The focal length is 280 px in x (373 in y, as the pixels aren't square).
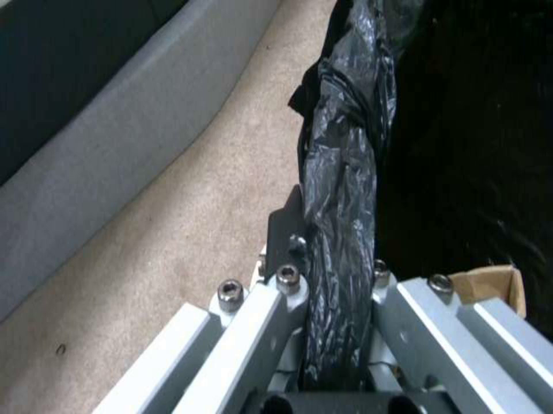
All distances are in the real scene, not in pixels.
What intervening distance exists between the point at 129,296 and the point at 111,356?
76mm

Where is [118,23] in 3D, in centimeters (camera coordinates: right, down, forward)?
(-26.2, -23.4, 46.0)

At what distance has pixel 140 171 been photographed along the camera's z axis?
0.567 meters

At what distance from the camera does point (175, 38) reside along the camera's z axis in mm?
521

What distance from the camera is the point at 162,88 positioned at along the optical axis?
0.530 meters

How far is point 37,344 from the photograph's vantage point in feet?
1.569

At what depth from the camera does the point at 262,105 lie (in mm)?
643

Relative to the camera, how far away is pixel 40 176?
0.439 m

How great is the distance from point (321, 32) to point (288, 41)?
0.091 metres

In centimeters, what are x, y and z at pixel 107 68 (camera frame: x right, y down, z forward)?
(-28.2, -17.7, 46.1)

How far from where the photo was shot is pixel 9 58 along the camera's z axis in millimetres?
358

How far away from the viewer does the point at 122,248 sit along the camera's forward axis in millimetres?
532

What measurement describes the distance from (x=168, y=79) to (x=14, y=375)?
0.468m

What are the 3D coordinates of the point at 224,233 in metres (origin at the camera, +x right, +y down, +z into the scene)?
(-0.091, 0.033, 0.495)

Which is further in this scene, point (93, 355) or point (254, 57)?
point (254, 57)

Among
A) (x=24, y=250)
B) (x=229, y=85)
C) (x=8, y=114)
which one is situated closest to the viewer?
(x=8, y=114)

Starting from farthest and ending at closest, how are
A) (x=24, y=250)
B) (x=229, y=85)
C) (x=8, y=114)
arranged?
1. (x=229, y=85)
2. (x=24, y=250)
3. (x=8, y=114)

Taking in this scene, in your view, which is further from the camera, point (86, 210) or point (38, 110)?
point (86, 210)

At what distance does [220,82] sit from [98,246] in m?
0.372

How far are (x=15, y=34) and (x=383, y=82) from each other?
465mm

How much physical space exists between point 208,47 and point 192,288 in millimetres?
381

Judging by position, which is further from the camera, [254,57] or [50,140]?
[254,57]

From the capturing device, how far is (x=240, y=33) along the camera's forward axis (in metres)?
0.684
